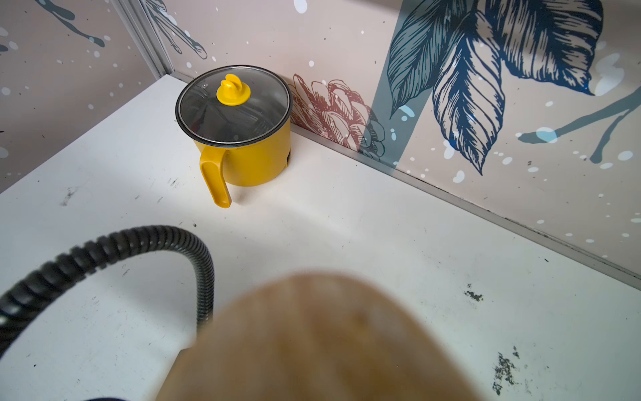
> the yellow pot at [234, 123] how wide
My estimate is 0.15 meters.
